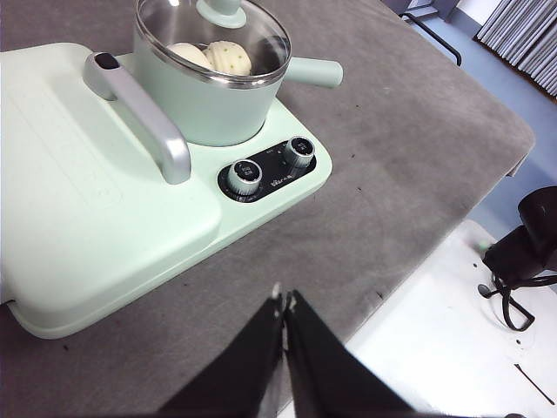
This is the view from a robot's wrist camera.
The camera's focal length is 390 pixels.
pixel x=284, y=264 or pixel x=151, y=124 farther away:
pixel x=284, y=264
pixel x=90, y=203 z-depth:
30.5 cm
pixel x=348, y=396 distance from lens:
7.1 cm
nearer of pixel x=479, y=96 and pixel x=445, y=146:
pixel x=445, y=146
